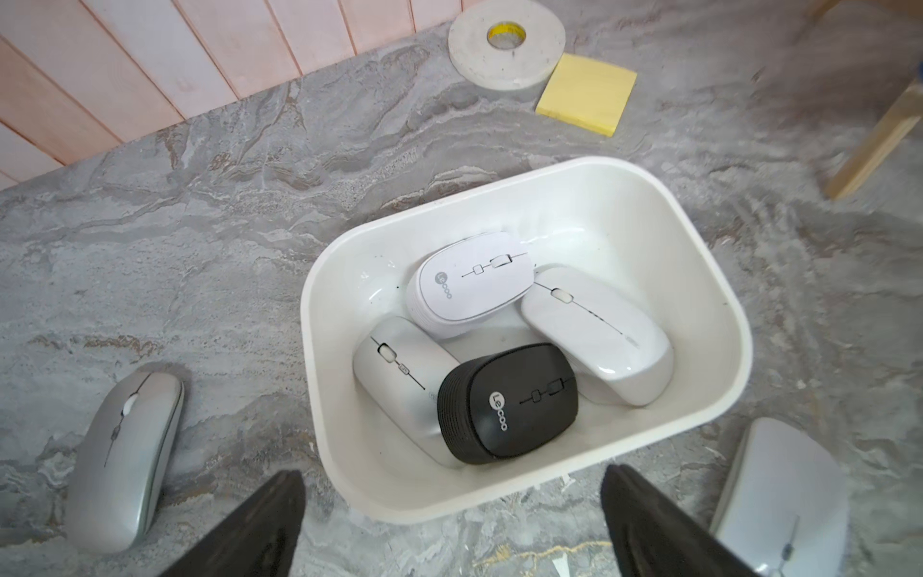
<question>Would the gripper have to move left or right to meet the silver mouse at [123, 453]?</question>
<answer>left</answer>
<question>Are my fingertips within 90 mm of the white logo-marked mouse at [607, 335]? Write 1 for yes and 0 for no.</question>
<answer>0</answer>
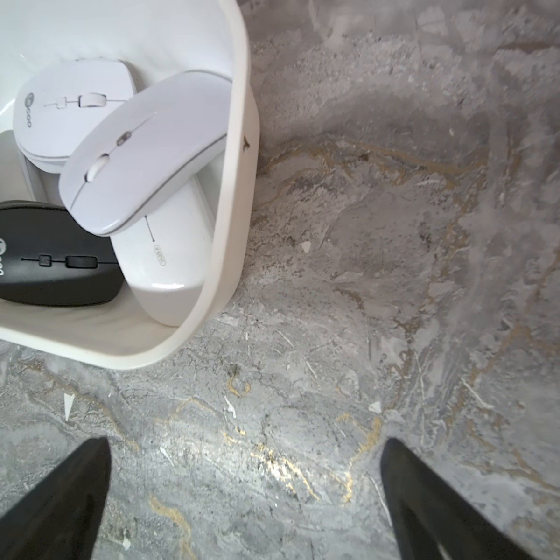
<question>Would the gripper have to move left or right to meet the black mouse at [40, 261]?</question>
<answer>left</answer>
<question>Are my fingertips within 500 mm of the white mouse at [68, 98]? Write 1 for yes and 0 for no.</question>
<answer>1</answer>
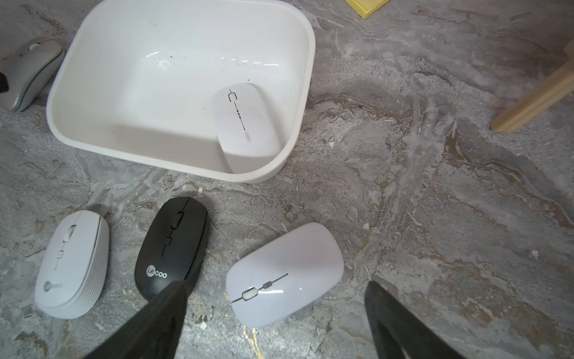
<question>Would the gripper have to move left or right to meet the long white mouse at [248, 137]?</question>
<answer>left</answer>
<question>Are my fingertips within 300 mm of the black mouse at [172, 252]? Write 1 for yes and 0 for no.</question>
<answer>1</answer>
